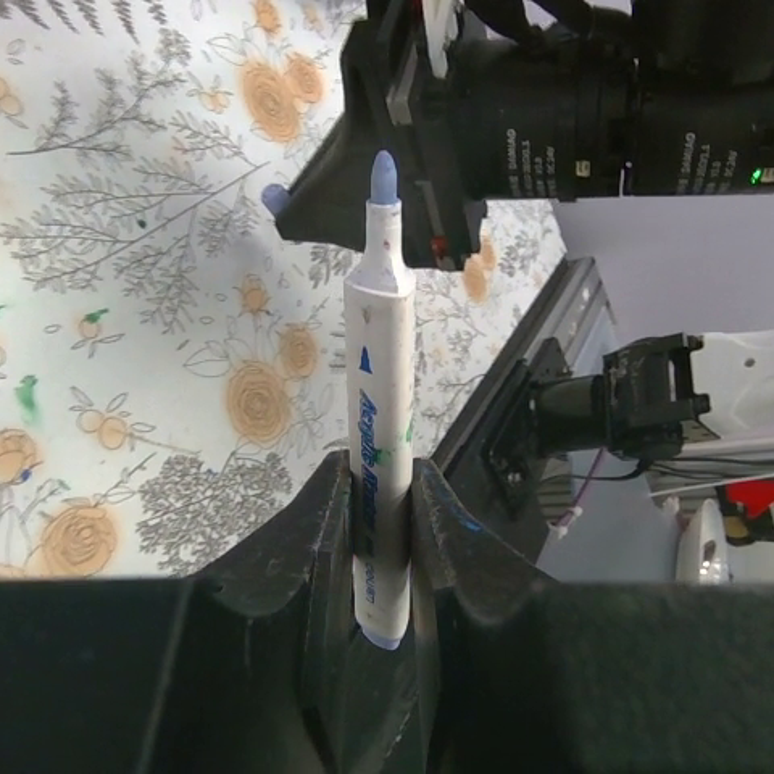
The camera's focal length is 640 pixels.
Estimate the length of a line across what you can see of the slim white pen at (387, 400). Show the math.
Actual size ~ 1.2 cm
Endpoints: (349, 400), (413, 400)
Size in the image = 413 - 349 = 64 px
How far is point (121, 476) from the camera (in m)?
0.246
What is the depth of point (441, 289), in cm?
46.8
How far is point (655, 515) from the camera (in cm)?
81.2
